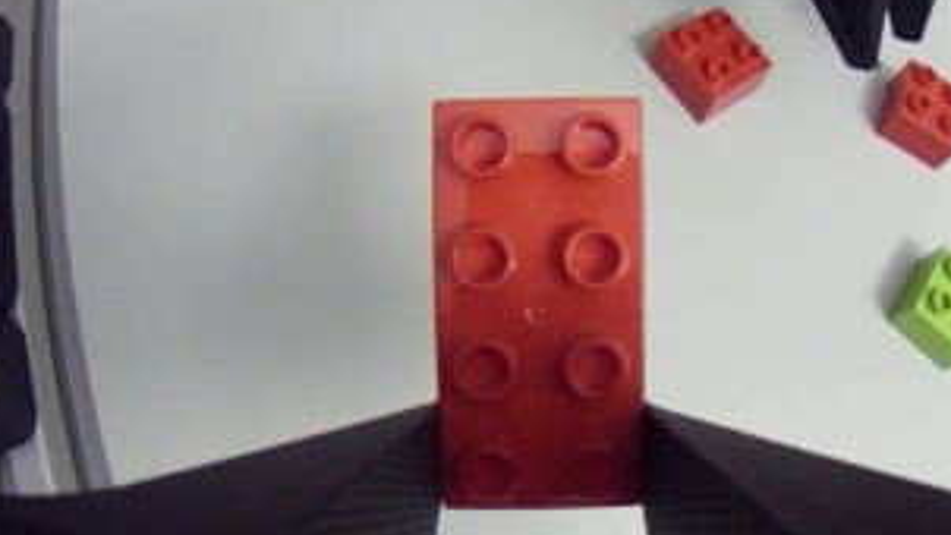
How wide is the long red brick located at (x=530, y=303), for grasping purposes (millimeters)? 32 mm
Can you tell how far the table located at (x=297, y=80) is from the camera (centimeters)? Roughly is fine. 25 cm
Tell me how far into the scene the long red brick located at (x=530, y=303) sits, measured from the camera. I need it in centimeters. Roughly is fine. 11 cm
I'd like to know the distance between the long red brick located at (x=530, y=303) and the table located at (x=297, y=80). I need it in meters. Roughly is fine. 0.18 m
